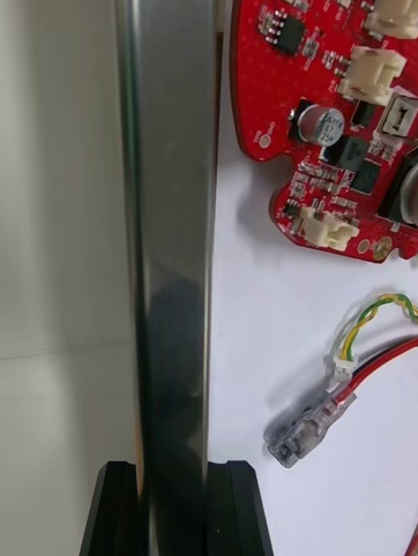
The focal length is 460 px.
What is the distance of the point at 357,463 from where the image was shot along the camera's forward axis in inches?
6.80

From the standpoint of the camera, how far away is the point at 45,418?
118 millimetres

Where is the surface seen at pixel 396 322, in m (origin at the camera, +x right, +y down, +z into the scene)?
(0.058, 0.014, 0.147)

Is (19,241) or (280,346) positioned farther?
(280,346)

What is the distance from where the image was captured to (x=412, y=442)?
179mm

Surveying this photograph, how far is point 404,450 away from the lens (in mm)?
180

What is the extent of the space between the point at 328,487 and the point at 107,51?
162mm

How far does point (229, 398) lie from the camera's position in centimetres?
13.7

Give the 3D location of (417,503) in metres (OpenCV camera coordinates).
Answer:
(0.086, 0.094, 0.199)

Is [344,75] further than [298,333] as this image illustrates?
No

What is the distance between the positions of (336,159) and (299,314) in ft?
0.146

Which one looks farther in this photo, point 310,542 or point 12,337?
point 310,542

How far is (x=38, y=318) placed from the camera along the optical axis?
106 mm

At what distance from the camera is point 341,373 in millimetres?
148

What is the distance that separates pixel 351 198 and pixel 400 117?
23 millimetres

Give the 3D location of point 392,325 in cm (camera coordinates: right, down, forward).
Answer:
(5.7, 1.5, 14.7)

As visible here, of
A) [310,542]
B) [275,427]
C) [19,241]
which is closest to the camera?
[19,241]

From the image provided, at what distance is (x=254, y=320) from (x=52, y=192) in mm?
64

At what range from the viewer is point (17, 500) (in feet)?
0.414

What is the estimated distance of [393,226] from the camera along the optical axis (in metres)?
0.130

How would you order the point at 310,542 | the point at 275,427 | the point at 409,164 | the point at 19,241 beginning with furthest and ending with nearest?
the point at 310,542
the point at 275,427
the point at 409,164
the point at 19,241

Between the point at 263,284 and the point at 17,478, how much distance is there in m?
0.085
